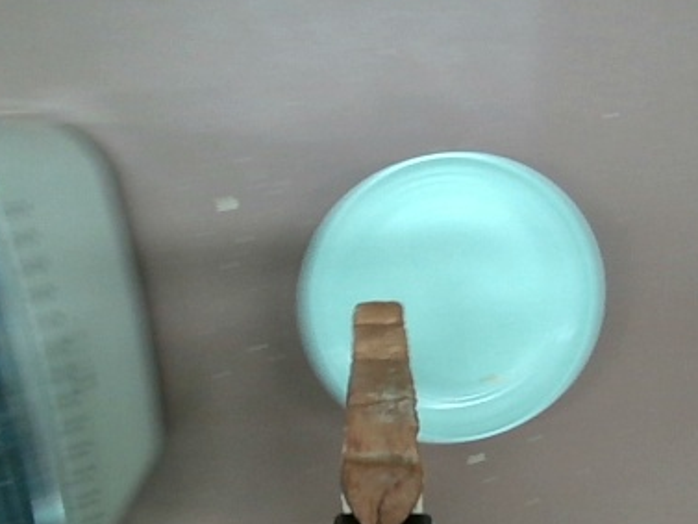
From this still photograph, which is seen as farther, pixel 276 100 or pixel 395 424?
pixel 276 100

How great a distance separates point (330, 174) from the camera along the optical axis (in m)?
0.48

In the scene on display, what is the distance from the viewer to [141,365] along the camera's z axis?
448mm

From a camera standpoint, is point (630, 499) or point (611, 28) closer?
point (611, 28)

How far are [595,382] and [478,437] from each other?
0.325 feet

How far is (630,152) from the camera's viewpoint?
48.2cm

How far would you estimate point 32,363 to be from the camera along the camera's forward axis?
0.32 m

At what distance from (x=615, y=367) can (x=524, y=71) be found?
8.78 inches

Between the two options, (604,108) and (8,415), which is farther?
(604,108)

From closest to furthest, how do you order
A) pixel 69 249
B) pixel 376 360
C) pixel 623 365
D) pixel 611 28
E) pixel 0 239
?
1. pixel 376 360
2. pixel 0 239
3. pixel 69 249
4. pixel 611 28
5. pixel 623 365

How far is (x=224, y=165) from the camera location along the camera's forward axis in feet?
1.59

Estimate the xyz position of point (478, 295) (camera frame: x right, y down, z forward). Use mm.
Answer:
(91, 23, 493)

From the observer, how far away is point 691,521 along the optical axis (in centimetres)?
53.2

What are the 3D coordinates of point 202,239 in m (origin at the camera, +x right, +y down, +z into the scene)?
(-0.096, -0.014, 0.492)

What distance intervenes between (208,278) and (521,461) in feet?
0.86

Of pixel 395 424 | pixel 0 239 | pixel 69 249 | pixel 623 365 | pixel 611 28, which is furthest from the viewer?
pixel 623 365

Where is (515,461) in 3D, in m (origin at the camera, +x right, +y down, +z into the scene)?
(0.125, 0.150, 0.522)

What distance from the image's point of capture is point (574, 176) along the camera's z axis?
485mm

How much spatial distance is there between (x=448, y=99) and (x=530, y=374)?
0.20 metres

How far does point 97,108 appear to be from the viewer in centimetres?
47.7

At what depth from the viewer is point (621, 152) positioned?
0.48 metres

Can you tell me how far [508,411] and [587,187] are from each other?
0.548 ft

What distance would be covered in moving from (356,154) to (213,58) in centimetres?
10.8
